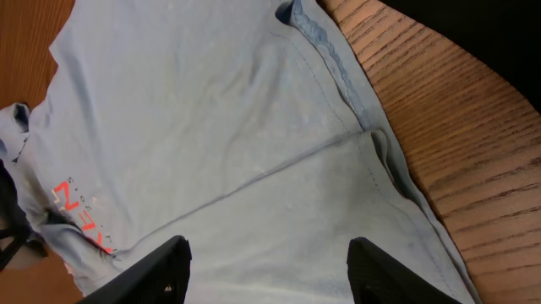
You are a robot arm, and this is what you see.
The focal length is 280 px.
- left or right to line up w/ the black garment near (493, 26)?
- Right, judging by the image.
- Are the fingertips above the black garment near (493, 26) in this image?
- No.
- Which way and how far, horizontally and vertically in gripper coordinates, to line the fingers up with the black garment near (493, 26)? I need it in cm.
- The gripper should go 9.5 cm right and 7.1 cm up.
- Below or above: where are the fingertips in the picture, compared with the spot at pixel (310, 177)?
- The fingertips appear below the spot at pixel (310, 177) in the picture.
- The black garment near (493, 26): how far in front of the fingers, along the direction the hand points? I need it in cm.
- That'd be 5.6 cm.
